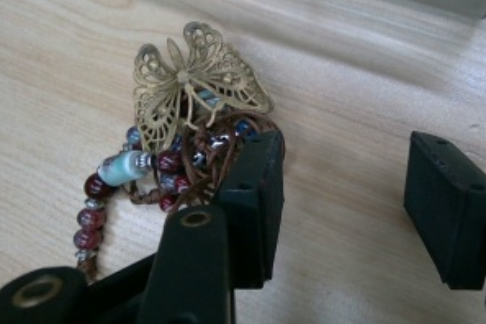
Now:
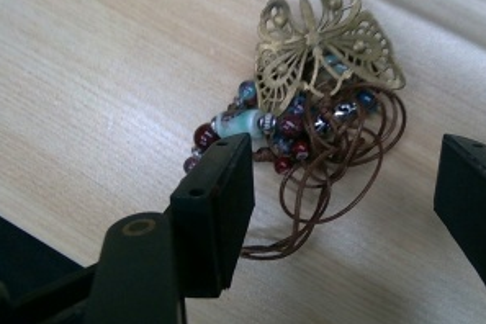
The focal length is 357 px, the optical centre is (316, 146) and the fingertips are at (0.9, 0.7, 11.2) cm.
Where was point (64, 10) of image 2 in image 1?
out of view
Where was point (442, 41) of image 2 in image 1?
[316, 65]
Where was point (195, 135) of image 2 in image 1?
[85, 185]
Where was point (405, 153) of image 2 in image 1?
[294, 175]
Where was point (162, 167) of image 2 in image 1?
[61, 223]
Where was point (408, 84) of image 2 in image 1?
[286, 108]
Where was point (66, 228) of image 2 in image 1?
out of view
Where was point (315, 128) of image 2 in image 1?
[192, 161]
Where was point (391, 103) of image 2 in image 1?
[267, 128]
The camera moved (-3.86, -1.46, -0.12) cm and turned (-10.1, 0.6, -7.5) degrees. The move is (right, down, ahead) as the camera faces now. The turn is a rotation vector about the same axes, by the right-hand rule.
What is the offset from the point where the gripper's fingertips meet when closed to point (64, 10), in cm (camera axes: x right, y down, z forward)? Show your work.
In image 1: out of view, so can't triangulate
Estimated depth ≈ 13.3 cm
Right of the camera = (x − centre x) × depth ÷ focal length = (64 − 316) × 13.3 ÷ 357 = -9.4 cm
Down from the camera = (y − centre y) × depth ÷ focal length = (10 − 146) × 13.3 ÷ 357 = -5.1 cm
Offset = (right, down, depth) − fingertips = (-9.4, -5.1, 13.3) − (0.9, 0.7, 11.2) = (-10.3, -5.8, 2.1) cm
Would the fingertips close on that exact spot? no
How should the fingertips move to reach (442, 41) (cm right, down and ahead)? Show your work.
In image 1: (316, 65)
Lens distortion: small
With the camera's turn undone = (316, 65) rotated by (10.1, -0.6, 7.5) degrees = (328, -4)
Shift in x = 328 − 442 = -114 px
Pixels from centre = 328 − 316 = 12 px
Depth = (focal length × move right − pixels from centre × move ahead) ÷ shift = (357 × (-3.86) − 12 × (-0.12)) ÷ (-114) = (-1378.02 − (-1.44)) ÷ (-114) = -1376.58 ÷ (-114) = 12.1 cm
Right of the camera = (x − centre x) × depth ÷ focal length = (442 − 316) × 12.1 ÷ 357 = 4.3 cm
Down from the camera = (y − centre y) × depth ÷ focal length = (41 − 146) × 12.1 ÷ 357 = -3.6 cm
Offset = (right, down, depth) − fingertips = (4.3, -3.6, 12.1) − (0.9, 0.7, 11.2) = (3.4, -4.3, 0.9) cm
Would the fingertips close on that exact spot? no
